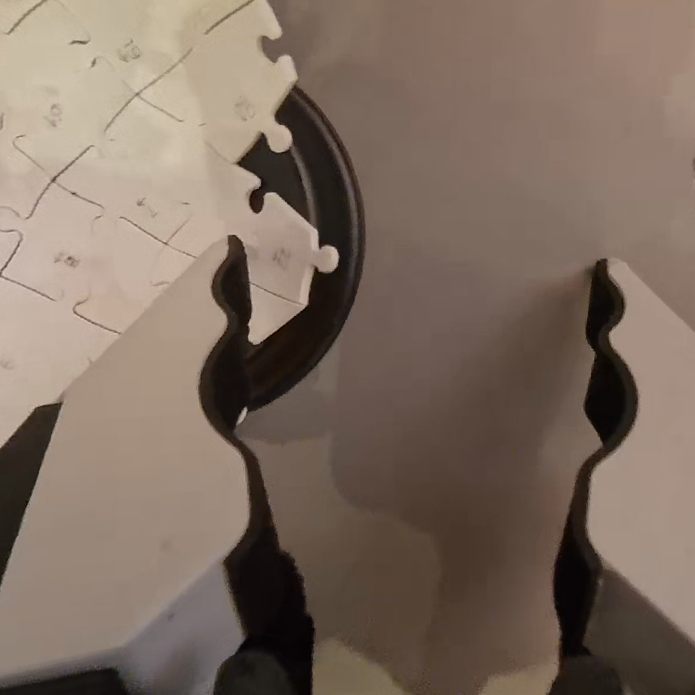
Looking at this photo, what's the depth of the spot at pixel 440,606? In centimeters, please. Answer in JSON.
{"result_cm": 15.8}

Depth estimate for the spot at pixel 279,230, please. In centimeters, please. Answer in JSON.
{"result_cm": 15.3}

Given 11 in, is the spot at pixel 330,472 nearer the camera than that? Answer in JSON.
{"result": true}

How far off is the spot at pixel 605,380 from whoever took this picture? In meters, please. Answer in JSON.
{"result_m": 0.100}

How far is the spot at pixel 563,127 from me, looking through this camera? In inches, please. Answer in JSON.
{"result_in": 5.7}

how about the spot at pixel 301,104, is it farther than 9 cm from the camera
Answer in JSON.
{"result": true}

